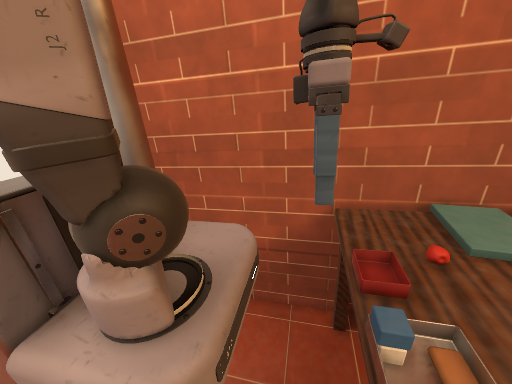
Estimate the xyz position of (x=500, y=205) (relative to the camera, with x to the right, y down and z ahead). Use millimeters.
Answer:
(1088, 60, 936)

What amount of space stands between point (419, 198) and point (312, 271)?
70.3 centimetres

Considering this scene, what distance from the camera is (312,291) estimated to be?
137.5 centimetres

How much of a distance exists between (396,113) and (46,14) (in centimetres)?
107.5

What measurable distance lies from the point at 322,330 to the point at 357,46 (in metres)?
1.49

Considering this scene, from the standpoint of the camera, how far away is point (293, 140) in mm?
1032

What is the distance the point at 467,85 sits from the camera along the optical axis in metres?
0.81

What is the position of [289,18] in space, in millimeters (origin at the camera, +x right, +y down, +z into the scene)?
(135, -701, 851)

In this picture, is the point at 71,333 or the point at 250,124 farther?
the point at 250,124

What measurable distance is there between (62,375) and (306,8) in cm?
47.2

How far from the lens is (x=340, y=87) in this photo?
9.60 inches

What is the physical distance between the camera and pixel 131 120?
335mm

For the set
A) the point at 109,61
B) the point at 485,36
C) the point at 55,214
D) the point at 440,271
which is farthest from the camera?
the point at 485,36

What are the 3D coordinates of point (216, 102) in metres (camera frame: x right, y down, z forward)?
(-0.196, -0.445, 1.047)

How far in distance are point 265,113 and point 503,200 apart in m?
1.13

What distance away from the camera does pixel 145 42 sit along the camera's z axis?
3.325ft

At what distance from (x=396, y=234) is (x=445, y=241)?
0.507ft

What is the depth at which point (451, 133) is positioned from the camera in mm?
875

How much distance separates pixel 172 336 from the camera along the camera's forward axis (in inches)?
8.22

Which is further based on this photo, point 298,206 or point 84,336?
point 298,206

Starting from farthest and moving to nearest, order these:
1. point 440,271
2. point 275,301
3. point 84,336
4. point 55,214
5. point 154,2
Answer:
point 275,301, point 154,2, point 440,271, point 55,214, point 84,336

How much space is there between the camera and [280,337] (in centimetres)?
126.3

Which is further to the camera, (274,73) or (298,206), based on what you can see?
(298,206)
